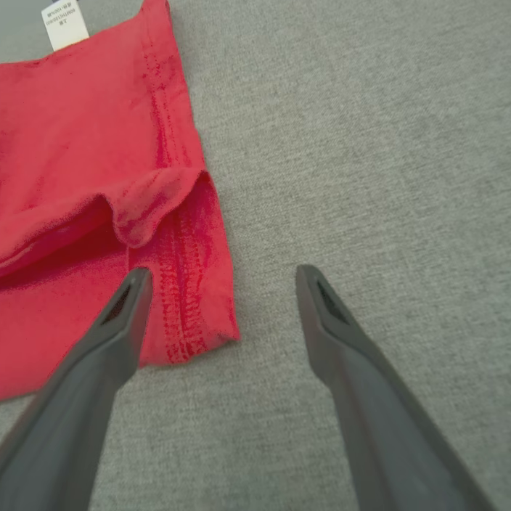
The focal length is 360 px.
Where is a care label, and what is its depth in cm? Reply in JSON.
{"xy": [62, 18], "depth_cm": 24.0}
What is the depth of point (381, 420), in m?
0.064
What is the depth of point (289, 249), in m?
0.132
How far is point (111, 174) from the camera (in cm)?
16.9
